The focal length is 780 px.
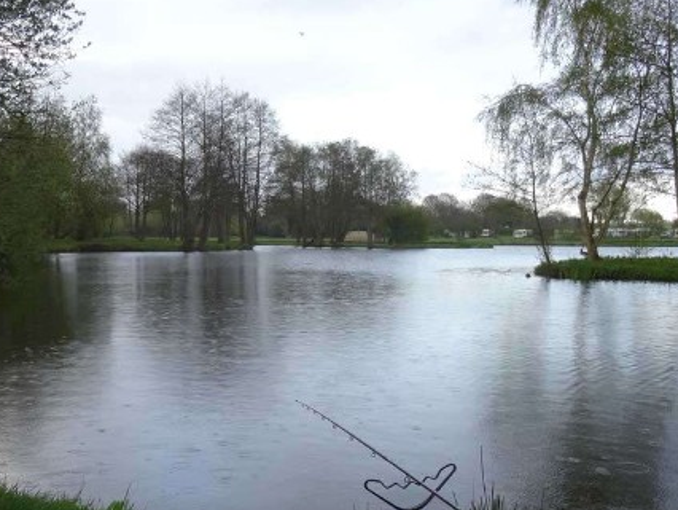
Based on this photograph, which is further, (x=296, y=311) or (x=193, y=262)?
(x=193, y=262)

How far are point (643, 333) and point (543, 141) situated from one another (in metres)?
20.9

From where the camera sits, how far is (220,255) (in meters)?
59.6

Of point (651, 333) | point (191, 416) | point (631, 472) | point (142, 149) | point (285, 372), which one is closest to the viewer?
point (631, 472)

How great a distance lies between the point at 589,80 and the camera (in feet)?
113

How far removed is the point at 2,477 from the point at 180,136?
6223cm

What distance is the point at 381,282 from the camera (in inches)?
1240

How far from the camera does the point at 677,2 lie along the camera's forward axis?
2992cm

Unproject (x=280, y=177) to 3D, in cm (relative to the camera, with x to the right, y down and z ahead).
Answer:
(-589, -764, 7831)

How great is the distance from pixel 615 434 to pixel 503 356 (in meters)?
5.07

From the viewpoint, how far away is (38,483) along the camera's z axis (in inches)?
250

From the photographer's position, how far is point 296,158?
7926 cm

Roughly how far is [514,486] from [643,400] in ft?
13.7

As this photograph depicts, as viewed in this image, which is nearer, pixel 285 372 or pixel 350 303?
pixel 285 372

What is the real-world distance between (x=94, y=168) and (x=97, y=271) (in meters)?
27.5

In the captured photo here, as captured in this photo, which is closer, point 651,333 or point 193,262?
point 651,333

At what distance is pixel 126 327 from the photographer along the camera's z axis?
16.9m

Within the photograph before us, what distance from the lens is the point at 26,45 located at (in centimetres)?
995

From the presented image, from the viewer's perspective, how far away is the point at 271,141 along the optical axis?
74687mm

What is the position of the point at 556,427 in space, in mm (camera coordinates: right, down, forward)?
(2399, 1921, 8648)

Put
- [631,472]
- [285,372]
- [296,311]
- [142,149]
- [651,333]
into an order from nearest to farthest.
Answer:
[631,472] < [285,372] < [651,333] < [296,311] < [142,149]

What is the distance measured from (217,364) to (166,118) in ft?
187

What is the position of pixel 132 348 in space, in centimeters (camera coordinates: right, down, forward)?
(-378, 171, 1396)
